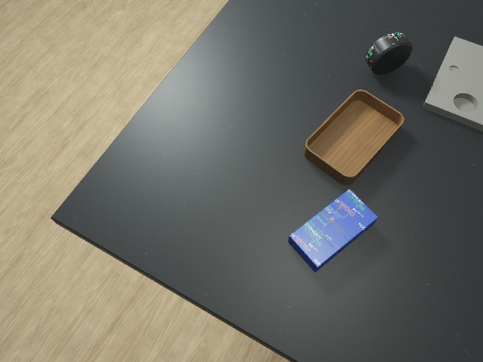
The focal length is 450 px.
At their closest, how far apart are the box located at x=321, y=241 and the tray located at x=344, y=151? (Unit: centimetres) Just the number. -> 2.2
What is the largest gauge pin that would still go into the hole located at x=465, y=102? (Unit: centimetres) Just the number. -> 4.6
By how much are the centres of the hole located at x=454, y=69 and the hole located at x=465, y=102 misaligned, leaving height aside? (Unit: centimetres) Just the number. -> 8.3
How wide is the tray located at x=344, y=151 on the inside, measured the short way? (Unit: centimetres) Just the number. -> 10.3
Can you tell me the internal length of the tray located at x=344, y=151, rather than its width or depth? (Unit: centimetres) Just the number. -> 17.1
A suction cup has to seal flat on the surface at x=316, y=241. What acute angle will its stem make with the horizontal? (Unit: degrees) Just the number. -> 90
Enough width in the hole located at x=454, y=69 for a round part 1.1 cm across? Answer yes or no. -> Yes
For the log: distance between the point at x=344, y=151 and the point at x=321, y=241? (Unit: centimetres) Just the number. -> 19.8
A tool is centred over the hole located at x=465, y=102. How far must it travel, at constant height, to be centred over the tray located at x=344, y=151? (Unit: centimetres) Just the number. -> 23.3
